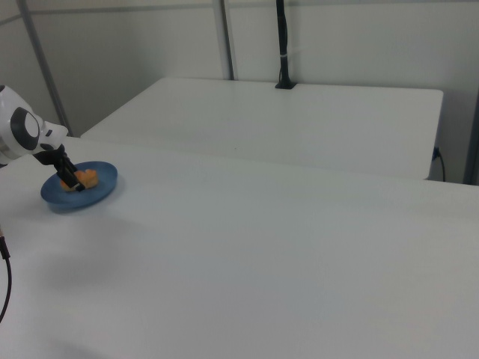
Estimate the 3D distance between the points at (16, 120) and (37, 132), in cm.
5.7
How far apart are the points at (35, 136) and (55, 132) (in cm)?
9.0
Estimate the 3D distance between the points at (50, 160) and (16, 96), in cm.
19.2
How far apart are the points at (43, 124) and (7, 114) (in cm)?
12.1
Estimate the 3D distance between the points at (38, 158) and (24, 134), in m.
0.177
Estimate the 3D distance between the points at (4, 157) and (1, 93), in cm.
15.0
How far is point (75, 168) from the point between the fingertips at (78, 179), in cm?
4.5
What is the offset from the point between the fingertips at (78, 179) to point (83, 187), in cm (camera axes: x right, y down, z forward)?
2.8, 2.1, -3.6
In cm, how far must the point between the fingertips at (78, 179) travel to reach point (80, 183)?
5.4
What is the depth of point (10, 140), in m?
1.016
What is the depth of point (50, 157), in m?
1.193
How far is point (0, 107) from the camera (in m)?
1.038
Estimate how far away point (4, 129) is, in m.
1.015
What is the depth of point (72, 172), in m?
1.247
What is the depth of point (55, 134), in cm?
114.3
